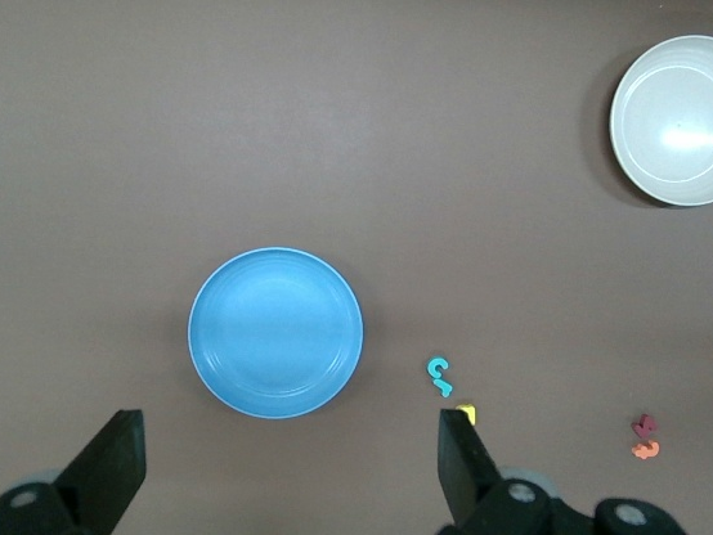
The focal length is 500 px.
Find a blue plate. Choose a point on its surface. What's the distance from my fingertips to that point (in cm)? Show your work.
Where the fingertips would meet: at (293, 420), depth ~ 16.4 cm
Blue plate: at (276, 323), depth ~ 58.8 cm
Forward = object depth - fingertip depth = 58.8 - 16.4 = 42.4 cm
Right of the fingertips ~ -4.7 cm
Down from the fingertips ~ 4.6 cm
Straight-line distance = sqrt(forward**2 + right**2 + down**2) = sqrt(42.4**2 + (-4.7)**2 + 4.6**2) = 42.9 cm
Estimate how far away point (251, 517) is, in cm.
60.6
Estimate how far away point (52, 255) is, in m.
0.577
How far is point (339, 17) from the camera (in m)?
0.577
